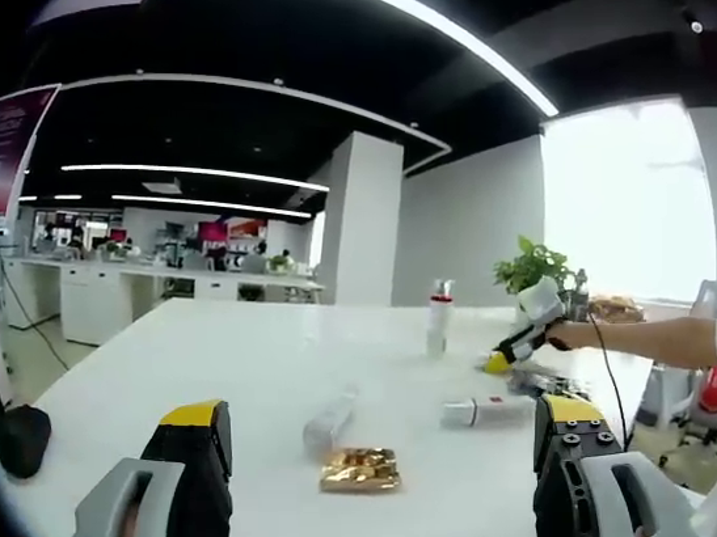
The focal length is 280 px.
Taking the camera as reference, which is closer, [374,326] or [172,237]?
[374,326]

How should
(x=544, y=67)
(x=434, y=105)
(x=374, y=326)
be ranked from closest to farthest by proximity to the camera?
(x=374, y=326)
(x=544, y=67)
(x=434, y=105)

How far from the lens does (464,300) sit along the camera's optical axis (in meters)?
3.033

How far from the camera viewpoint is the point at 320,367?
0.444 metres

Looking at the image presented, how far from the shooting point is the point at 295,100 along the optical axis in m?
2.582

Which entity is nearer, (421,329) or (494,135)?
(421,329)

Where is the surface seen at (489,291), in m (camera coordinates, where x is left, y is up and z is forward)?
(-1.386, -0.239, 2.708)

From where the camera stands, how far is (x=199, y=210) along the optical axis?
502.5cm

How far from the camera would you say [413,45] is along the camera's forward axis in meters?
1.678

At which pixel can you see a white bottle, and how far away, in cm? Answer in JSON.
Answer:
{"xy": [481, 410], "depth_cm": 26.0}

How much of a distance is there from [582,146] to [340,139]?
290.8 centimetres

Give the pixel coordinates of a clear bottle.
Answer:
(329, 421)

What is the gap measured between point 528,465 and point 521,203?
9.241ft

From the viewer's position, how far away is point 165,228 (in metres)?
4.644

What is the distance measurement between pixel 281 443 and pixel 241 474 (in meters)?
0.060

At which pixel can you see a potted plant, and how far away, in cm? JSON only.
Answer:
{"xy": [534, 263], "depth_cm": 92.9}

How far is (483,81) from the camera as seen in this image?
75.94 inches

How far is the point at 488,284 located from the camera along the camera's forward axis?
2730 mm

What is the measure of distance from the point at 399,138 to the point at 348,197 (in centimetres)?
111.4

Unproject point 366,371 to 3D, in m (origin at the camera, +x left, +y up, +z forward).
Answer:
(-0.012, -0.174, 0.447)

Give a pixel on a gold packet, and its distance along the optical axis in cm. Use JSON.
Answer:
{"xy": [361, 470], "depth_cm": 18.6}
